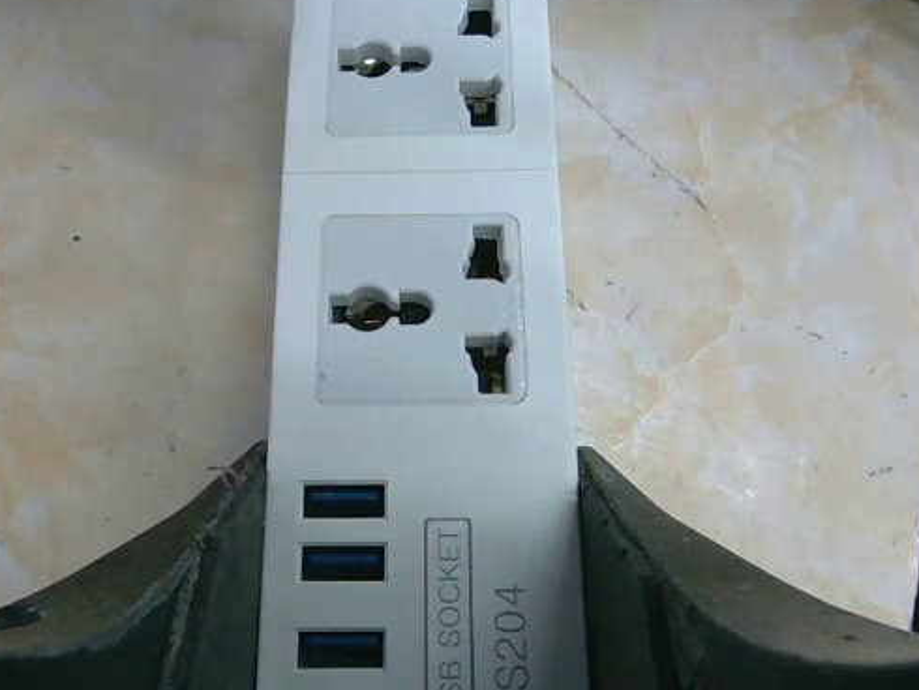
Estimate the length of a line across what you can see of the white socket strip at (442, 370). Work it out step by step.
Physical size ≈ 4.8 cm
Edge pixels: (272, 370), (569, 370)
Size in pixels = 569 − 272 = 297 px
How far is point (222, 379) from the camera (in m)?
0.160
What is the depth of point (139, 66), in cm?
17.9
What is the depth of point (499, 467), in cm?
12.5
